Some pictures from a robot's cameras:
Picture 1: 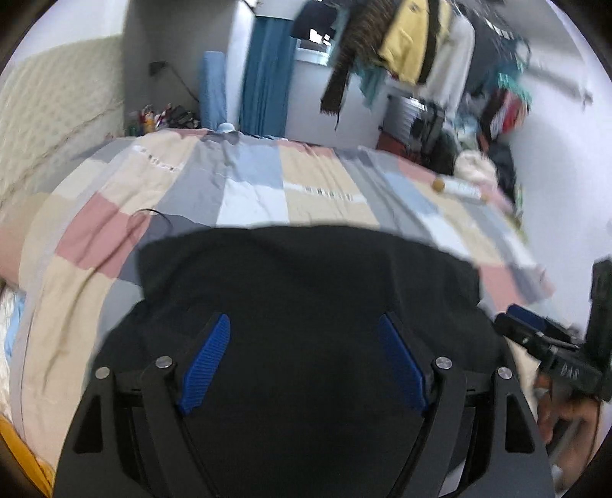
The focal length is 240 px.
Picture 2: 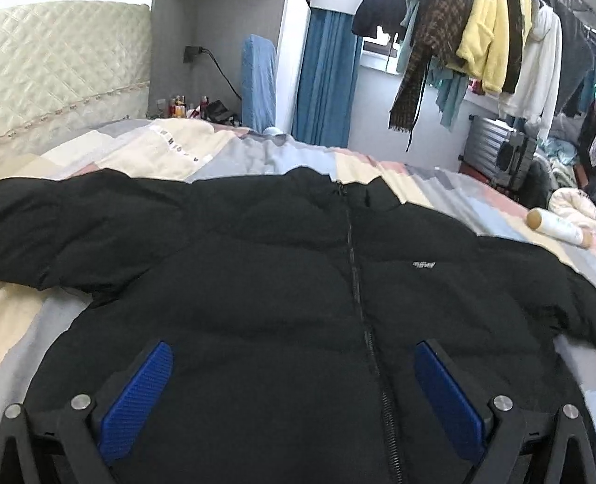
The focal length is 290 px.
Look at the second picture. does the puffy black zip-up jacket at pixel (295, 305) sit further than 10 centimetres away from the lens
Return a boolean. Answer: true
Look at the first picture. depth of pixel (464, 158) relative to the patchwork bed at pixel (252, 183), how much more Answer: By about 92.3 centimetres.
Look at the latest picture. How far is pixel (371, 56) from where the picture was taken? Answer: Its depth is about 167.7 centimetres.
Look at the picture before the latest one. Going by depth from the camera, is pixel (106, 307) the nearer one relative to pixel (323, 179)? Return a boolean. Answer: true
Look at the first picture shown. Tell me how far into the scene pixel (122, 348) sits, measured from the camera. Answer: Looks like 14.3 centimetres.
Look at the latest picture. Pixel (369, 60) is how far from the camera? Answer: Pixel (369, 60) sits about 169.7 centimetres away.
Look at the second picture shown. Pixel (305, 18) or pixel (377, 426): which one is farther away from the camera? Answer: Pixel (305, 18) is farther.
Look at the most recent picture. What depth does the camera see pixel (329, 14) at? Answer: 147.2 centimetres, roughly.
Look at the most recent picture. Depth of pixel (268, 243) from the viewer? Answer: It's about 35.0 centimetres away.
